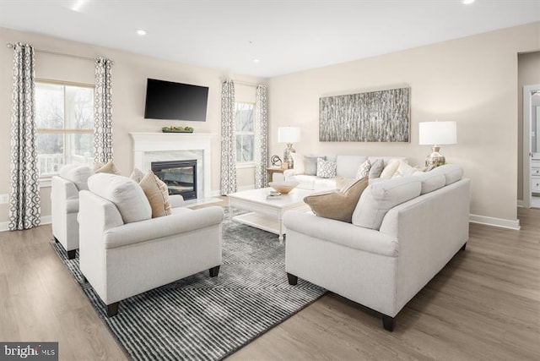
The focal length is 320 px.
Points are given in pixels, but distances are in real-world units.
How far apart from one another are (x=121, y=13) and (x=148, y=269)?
307 centimetres

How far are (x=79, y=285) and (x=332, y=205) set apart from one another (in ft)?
7.08

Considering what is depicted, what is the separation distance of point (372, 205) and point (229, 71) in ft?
17.9

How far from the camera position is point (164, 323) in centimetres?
208

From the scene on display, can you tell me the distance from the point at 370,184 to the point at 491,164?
11.1 feet

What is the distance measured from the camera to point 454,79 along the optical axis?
4719mm

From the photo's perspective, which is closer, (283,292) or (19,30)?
(283,292)

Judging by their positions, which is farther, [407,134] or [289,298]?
[407,134]

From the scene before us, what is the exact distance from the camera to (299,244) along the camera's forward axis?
8.13 feet

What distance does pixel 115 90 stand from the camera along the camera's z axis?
5.16 m

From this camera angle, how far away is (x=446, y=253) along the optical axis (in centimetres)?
278

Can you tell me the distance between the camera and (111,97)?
5.03m

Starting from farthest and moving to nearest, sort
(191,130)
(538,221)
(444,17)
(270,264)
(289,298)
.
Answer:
(191,130), (538,221), (444,17), (270,264), (289,298)

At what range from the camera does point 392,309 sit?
1.94 metres

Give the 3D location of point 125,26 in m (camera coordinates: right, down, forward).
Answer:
(-1.88, -1.99, 4.13)

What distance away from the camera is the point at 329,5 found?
3.50 meters

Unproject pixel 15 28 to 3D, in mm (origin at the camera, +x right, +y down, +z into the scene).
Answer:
(-3325, -1985, 4156)

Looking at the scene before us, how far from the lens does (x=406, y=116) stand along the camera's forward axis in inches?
205

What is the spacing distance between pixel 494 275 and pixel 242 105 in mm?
5756

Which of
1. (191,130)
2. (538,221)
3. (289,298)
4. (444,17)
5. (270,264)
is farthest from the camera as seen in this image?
(191,130)

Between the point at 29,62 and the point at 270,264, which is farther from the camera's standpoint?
the point at 29,62

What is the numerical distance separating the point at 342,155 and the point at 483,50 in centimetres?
267

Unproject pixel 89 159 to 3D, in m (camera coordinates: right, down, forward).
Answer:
(-2.85, -0.33, 5.03)
